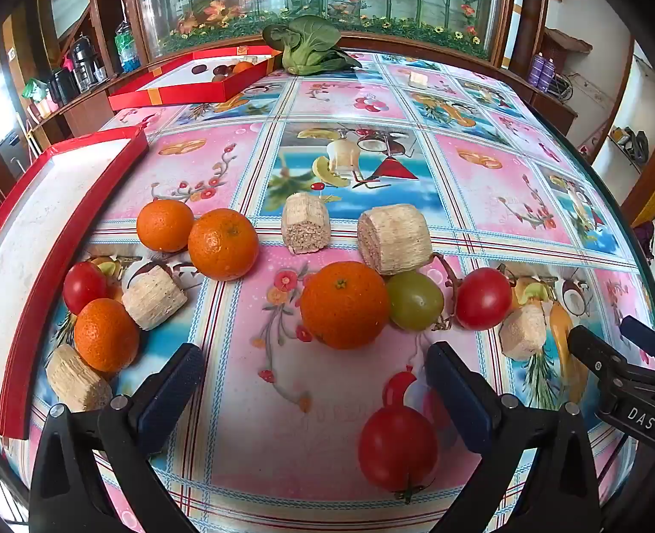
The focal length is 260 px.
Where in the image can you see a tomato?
(84, 286)

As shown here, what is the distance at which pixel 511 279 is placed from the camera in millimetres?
138

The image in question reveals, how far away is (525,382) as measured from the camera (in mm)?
101

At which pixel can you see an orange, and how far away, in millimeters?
[345, 304], 94 millimeters

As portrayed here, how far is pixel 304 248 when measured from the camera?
0.138 m

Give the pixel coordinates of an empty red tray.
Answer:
[32,244]

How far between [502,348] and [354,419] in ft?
0.280

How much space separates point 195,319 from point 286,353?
0.049 m

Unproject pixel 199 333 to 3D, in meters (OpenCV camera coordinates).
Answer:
(-0.062, 0.032, 0.114)

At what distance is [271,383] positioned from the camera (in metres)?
0.103

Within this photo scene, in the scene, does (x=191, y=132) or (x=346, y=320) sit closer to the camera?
(x=346, y=320)

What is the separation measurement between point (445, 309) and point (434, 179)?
10.9 cm

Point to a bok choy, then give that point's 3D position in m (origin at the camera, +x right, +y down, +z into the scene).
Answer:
(306, 45), at (-0.026, -0.322, 0.285)

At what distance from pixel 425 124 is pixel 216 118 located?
0.745 ft

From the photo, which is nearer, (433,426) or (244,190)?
(433,426)

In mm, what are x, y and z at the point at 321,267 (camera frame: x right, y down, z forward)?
(-3, 1, 137)

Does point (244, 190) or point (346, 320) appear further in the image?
point (244, 190)

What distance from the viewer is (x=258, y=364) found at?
10.8 cm

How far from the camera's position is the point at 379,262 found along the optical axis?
11.2 cm

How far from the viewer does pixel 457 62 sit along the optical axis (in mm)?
879

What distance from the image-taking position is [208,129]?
0.732 ft

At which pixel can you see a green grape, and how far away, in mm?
(415, 300), 105 mm
